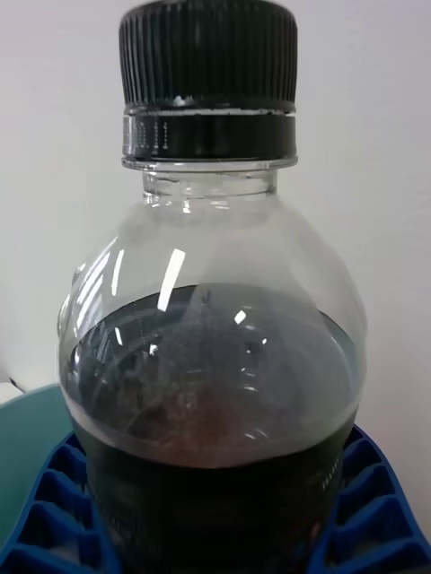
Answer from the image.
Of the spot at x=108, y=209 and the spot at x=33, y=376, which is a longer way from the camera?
The spot at x=33, y=376.
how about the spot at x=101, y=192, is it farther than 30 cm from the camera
Yes.
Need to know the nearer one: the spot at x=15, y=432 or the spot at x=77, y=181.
The spot at x=15, y=432.
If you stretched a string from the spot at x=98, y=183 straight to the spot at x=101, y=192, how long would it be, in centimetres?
1.0 cm.
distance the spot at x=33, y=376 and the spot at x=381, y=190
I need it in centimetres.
65.6 cm.
